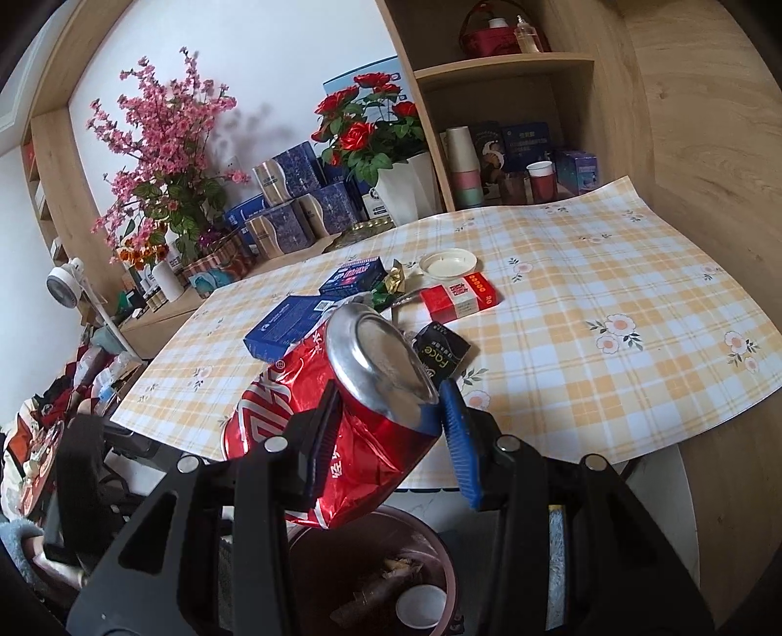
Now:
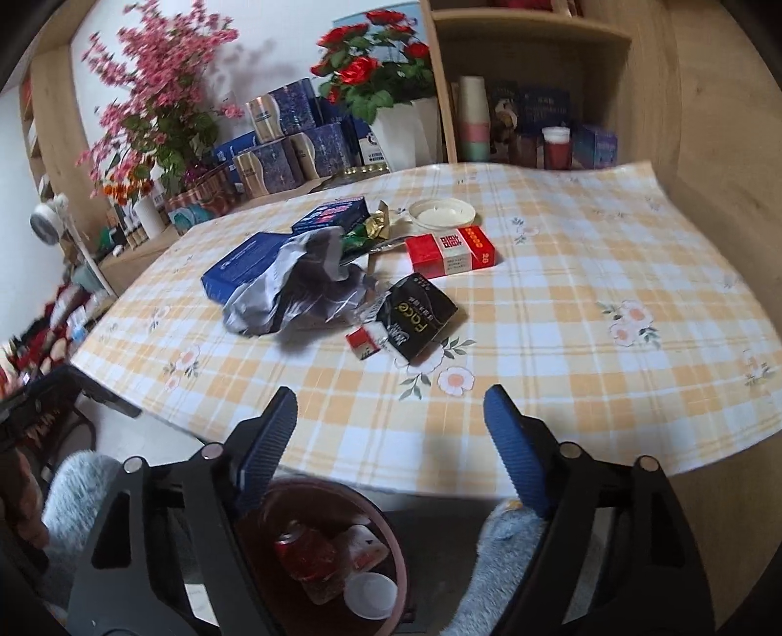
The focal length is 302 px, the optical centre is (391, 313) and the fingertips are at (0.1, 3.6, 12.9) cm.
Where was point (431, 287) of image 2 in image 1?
[447, 331]
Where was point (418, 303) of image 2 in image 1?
[439, 345]
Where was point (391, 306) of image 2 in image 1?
[418, 350]
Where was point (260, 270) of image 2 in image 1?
[302, 331]
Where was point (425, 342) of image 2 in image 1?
[448, 375]
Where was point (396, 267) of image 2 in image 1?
[416, 317]
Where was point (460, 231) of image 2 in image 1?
[465, 278]
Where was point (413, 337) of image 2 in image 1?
[439, 372]
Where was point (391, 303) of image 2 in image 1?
[418, 348]
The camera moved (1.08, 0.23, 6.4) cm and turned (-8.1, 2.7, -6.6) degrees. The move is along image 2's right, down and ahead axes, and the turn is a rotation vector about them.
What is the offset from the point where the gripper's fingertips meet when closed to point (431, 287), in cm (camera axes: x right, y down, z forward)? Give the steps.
In image 1: (447, 331)
Lens distortion: small
With the camera's turn undone = (447, 331) rotated by (8.1, -2.7, 6.6) degrees = (432, 294)
Disparity in y = 294 - 287 = 7 px, too small to triangulate
Depth ≈ 24.5 cm
Right of the camera = (x - centre x) * depth / focal length = (431 - 391) * 24.5 / 302 = 3.2 cm
Down from the camera = (y - centre y) * depth / focal length = (287 - 313) * 24.5 / 302 = -2.1 cm
Offset = (right, down, depth) - fingertips = (3.2, -2.1, 24.5) - (0.1, 3.6, 12.9) = (3.1, -5.7, 11.6) cm
Is that point where the fingertips would close? no
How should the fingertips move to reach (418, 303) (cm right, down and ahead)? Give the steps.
In image 1: (439, 345)
Lens distortion: small
With the camera's turn undone = (439, 345) rotated by (8.1, -2.7, 6.6) degrees = (423, 307)
Disparity in x = 423 - 418 = 5 px, too small to triangulate
Depth ≈ 23.6 cm
Right of the camera = (x - centre x) * depth / focal length = (418 - 391) * 23.6 / 302 = 2.1 cm
Down from the camera = (y - centre y) * depth / focal length = (303 - 313) * 23.6 / 302 = -0.8 cm
Offset = (right, down, depth) - fingertips = (2.1, -0.8, 23.6) - (0.1, 3.6, 12.9) = (2.0, -4.4, 10.7) cm
Is that point where the fingertips would close? no
